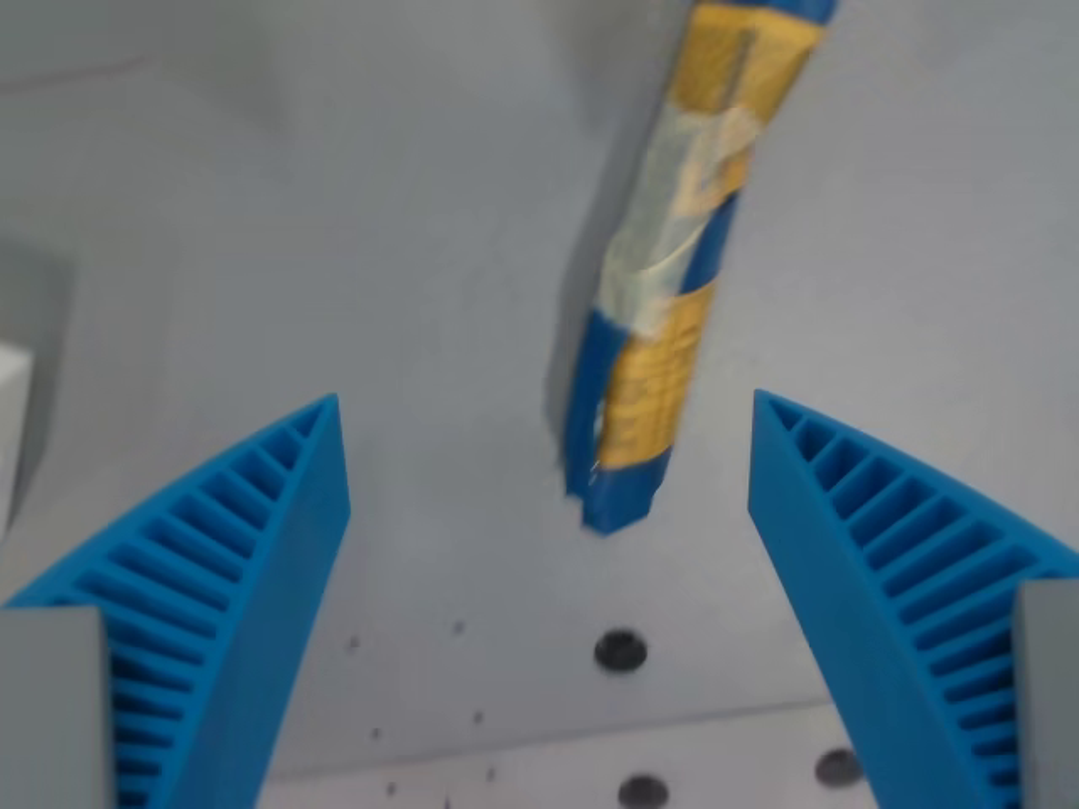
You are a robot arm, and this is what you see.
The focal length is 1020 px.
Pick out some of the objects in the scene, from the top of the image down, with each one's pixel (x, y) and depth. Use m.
- blue and yellow packet: [739, 61]; 0.242 m
- white box: [16, 364]; 0.298 m

